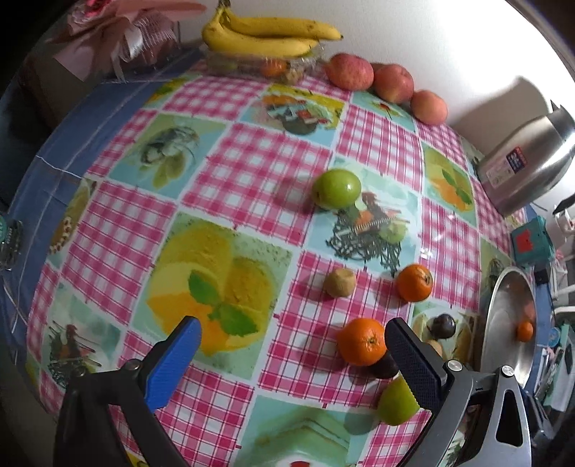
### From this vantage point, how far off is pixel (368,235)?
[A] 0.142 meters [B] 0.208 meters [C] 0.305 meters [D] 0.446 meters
[B] 0.208 meters

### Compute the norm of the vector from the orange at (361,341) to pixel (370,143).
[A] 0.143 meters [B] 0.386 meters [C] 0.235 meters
[C] 0.235 meters

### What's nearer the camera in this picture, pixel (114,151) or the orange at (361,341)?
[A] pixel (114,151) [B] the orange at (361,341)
[B] the orange at (361,341)

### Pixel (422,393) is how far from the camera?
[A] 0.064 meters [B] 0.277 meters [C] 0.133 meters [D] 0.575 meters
[A] 0.064 meters

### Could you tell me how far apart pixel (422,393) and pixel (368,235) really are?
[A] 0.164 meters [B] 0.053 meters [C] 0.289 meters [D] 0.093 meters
[A] 0.164 meters

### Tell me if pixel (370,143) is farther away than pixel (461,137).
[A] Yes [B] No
[B] No

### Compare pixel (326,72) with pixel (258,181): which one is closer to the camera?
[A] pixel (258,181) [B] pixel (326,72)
[A] pixel (258,181)

